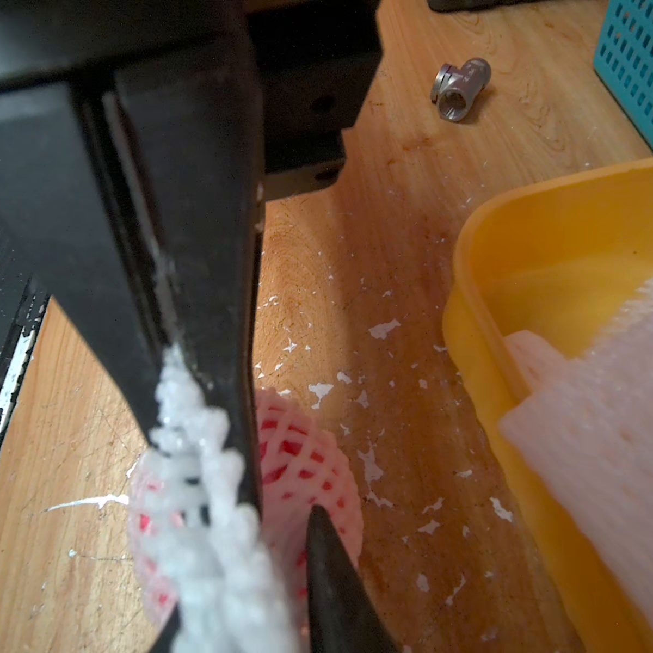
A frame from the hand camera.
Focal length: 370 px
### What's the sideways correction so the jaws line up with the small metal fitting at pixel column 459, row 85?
Should be 13.9 cm right.

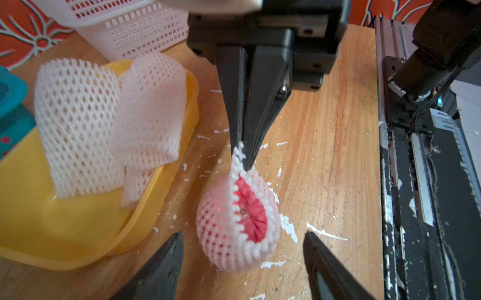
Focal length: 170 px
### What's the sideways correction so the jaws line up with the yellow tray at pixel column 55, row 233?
Should be 21.7 cm left.

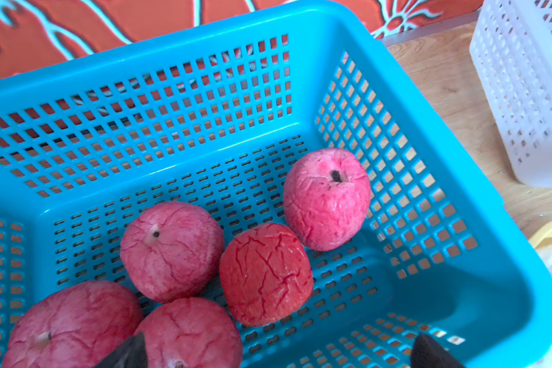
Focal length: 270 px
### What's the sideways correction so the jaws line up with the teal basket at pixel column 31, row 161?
Should be 20.2 cm left.

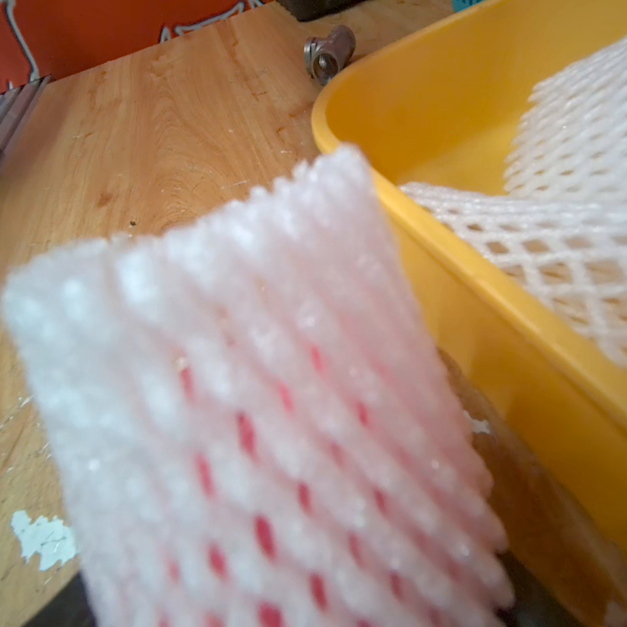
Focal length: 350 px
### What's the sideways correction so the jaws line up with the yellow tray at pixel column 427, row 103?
Should be 5.9 cm right.

